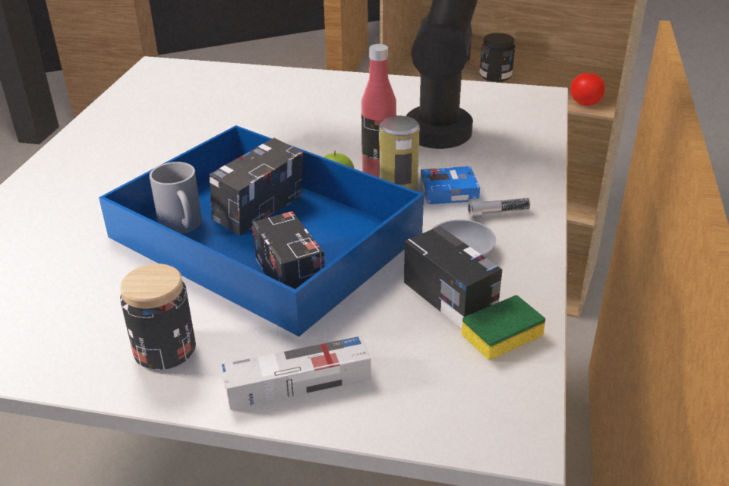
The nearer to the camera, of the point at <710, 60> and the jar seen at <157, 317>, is the jar seen at <157, 317>.
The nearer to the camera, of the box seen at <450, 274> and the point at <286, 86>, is the box seen at <450, 274>.
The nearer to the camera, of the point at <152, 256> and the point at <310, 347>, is the point at <310, 347>.
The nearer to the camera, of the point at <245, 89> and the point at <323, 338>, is the point at <323, 338>.
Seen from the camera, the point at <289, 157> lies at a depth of 1.30 m.
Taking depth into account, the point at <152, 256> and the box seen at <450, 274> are 0.46 m apart.
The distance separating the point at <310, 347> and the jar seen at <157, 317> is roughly 0.19 m.
